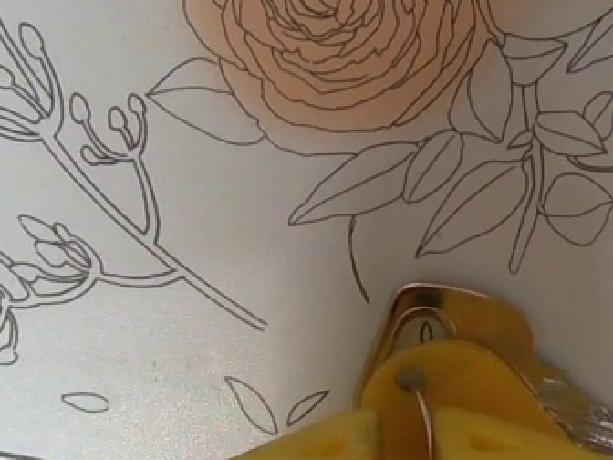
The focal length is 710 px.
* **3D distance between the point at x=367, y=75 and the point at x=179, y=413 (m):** 0.055
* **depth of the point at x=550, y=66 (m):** 0.085
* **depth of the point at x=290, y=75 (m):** 0.091
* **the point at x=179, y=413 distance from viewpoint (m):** 0.107
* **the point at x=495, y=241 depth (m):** 0.092
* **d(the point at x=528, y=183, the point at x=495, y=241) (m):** 0.009
